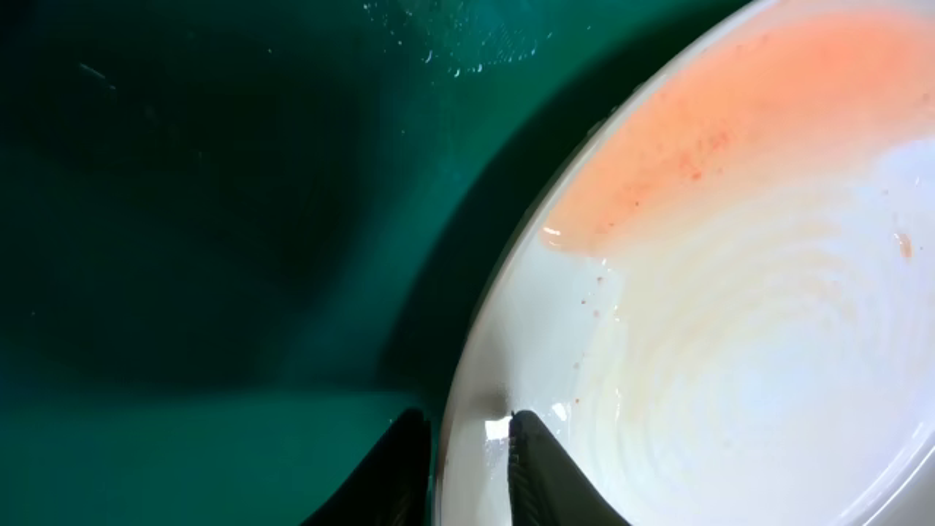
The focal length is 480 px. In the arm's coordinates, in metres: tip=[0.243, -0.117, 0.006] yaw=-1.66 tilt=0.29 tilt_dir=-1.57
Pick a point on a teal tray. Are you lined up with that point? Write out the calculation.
Teal tray: at (437, 53)
Spot straight below the gripper: (457, 412)
Error right in the image ~ -0.001 m
Error up in the image ~ 0.069 m
Image right, in the arm's axes = (cos(yaw), sin(yaw)) = (cos(-1.66), sin(-1.66)) = (-0.089, -0.996)
Image up, in the arm's axes = (-sin(yaw), cos(yaw)) = (0.996, -0.089)
Move = error right * image right + error up * image up = -0.001 * (-0.089, -0.996) + 0.069 * (0.996, -0.089) = (0.069, -0.005) m
Goal = tip + move = (0.243, -0.117) + (0.069, -0.005) = (0.312, -0.122) m
Length of the move = sqrt(0.069**2 + (-0.005)**2) = 0.069 m
Lined up (within 0.02 m)? 0.069 >= 0.02, so no
